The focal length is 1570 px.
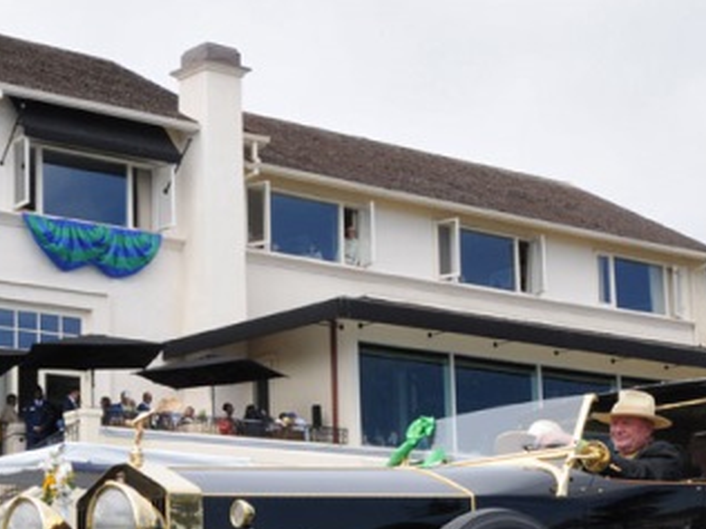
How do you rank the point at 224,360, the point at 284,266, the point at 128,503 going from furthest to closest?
1. the point at 284,266
2. the point at 224,360
3. the point at 128,503

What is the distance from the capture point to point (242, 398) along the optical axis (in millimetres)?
33436

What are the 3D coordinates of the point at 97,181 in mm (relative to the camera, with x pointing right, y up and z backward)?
(-5362, 1726, -33045)

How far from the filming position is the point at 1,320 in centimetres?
3050

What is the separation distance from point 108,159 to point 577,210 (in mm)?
15148

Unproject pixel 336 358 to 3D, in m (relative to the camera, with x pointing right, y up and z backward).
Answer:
(-0.34, -1.88, -31.37)

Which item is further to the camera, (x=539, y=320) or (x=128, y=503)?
(x=539, y=320)

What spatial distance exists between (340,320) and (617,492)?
23430 mm

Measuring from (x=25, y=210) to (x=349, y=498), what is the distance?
82.9 feet

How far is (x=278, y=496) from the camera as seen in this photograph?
6818 mm

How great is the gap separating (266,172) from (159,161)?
2.74 meters

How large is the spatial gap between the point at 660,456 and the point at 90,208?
1015 inches

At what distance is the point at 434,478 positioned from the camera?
7420 mm

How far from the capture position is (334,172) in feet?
120

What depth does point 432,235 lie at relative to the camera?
38522 mm

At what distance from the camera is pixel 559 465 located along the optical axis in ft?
25.1

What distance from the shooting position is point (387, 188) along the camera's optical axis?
1456 inches

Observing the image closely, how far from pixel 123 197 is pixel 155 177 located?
40.1 inches

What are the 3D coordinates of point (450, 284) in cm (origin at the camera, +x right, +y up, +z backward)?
(234, -49, -3805)

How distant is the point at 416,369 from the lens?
33399mm

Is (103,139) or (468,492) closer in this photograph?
(468,492)

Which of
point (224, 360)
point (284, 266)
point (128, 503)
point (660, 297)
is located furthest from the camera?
point (660, 297)

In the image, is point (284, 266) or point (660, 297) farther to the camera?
point (660, 297)
